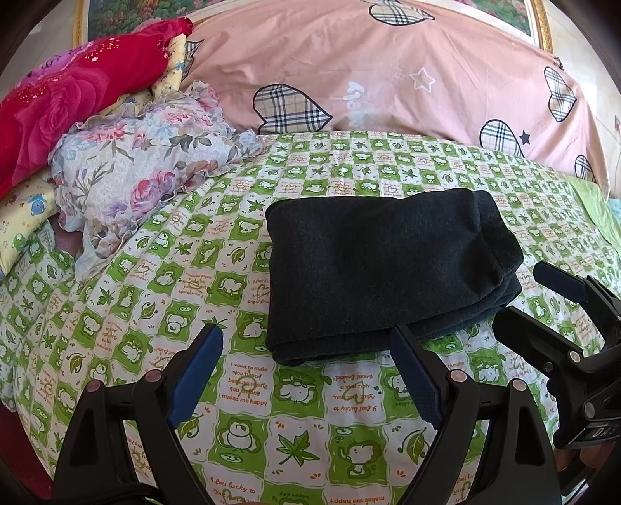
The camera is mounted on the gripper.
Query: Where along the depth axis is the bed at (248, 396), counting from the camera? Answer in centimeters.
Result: around 15.2 centimeters
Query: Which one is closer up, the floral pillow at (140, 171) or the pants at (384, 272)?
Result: the pants
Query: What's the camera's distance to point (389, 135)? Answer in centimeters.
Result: around 44.5 centimeters
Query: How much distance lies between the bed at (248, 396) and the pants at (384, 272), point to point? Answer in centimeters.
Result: around 13.4 centimeters
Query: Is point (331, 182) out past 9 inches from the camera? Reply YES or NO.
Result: YES
